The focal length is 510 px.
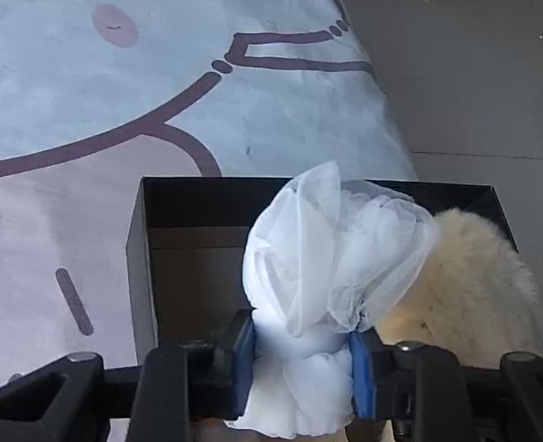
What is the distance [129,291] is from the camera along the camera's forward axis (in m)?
0.251

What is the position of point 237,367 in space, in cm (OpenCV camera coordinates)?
(-0.8, 3.2, 10.8)

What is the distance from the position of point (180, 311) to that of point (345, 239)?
5.68 inches

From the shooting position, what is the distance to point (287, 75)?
361 millimetres

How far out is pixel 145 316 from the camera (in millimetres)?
198

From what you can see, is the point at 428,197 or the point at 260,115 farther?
the point at 260,115

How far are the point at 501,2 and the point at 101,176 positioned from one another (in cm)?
106.2

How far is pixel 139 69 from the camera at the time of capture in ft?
1.047

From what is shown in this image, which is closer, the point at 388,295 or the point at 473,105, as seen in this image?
the point at 388,295

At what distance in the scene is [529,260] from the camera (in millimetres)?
628

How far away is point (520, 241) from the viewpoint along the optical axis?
2.098 feet

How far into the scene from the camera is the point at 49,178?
263mm

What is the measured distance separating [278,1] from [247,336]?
352mm

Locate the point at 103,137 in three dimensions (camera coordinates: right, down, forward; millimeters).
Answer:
(-99, -48, 287)

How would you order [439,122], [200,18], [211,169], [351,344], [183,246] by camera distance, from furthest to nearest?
[439,122]
[200,18]
[211,169]
[183,246]
[351,344]

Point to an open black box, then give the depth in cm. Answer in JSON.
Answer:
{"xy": [141, 246], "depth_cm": 20.0}

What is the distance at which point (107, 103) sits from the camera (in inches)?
11.74

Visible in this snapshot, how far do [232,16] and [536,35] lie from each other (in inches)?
36.30

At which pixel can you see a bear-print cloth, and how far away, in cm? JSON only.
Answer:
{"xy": [32, 49], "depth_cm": 29.7}
